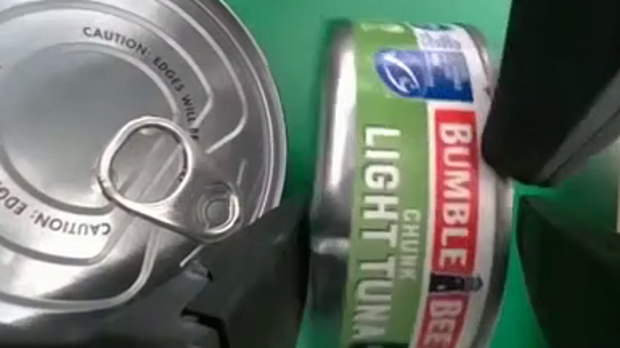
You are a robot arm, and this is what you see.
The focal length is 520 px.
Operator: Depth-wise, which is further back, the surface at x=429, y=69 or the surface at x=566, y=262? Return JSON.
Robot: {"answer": "surface at x=429, y=69"}
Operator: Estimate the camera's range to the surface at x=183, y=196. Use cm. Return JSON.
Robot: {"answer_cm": 12.0}
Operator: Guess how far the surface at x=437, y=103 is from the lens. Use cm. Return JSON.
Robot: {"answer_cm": 10.1}
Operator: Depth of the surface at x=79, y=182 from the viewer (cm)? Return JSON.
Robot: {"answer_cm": 11.0}
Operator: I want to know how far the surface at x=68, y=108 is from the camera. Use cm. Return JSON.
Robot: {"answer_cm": 11.1}
